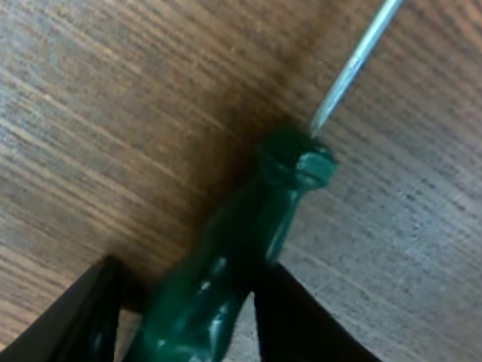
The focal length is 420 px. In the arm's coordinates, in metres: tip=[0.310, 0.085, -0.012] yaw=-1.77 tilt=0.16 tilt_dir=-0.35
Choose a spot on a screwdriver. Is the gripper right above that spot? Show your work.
Screwdriver: pixel (236, 245)
Spot straight below the gripper: (187, 278)
Gap right in the image ≈ 0.009 m
Gap up in the image ≈ 0.014 m
Image right, in the arm's axes = (cos(yaw), sin(yaw)) = (cos(-1.77), sin(-1.77)) = (-0.198, -0.980)
Image up, in the arm's axes = (-sin(yaw), cos(yaw)) = (0.980, -0.198)
Move = gap right × image right + gap up × image up = 0.009 × (-0.198, -0.980) + 0.014 × (0.980, -0.198) = (0.012, -0.012) m
Goal = tip + move = (0.310, 0.085) + (0.012, -0.012) = (0.322, 0.073) m
Length of the move = √(0.012² + (-0.012)²) = 0.017 m
Lined up (within 0.02 m)? 0.017 < 0.02, so yes
